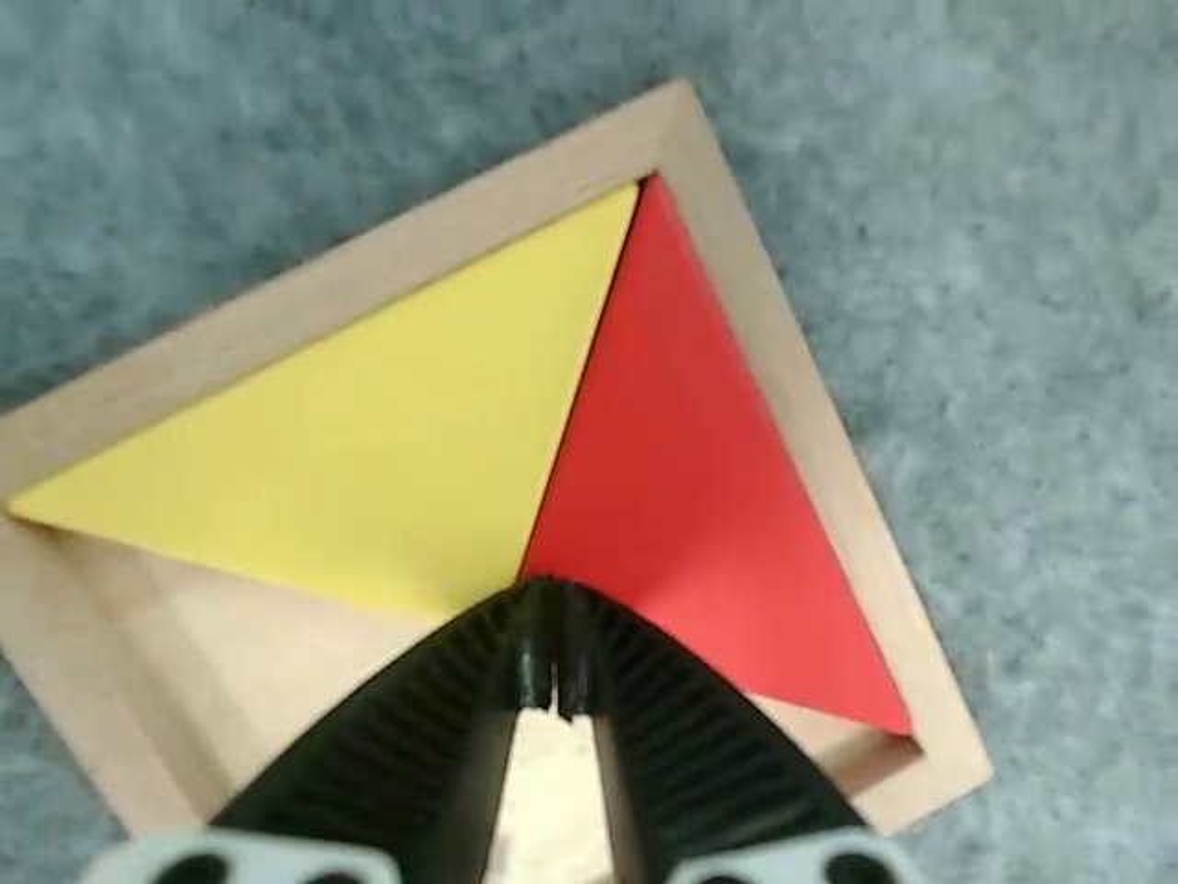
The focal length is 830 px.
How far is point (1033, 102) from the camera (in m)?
0.132
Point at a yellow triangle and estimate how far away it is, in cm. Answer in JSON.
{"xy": [370, 452], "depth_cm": 11.6}
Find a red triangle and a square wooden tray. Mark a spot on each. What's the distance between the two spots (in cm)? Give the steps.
Red triangle: pixel (709, 498), depth ≈ 12.3 cm
Square wooden tray: pixel (773, 398), depth ≈ 12.3 cm
Gap across the image ≈ 1.8 cm
Depth gap = 12.3 − 12.3 = 0.0 cm
Total distance = √(gap across the image² + depth gap²) = √(1.8² + 0.0²) = 1.8 cm
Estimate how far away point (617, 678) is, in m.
0.101
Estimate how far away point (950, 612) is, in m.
0.142
